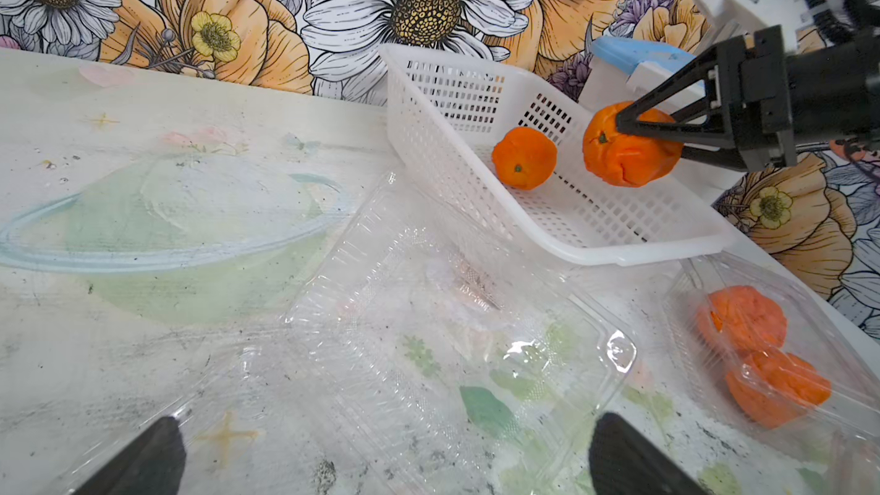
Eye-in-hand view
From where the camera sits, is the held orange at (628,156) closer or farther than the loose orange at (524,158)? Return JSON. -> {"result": "closer"}
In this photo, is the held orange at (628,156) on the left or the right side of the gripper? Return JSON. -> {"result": "right"}
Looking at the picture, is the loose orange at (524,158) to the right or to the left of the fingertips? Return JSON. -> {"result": "right"}
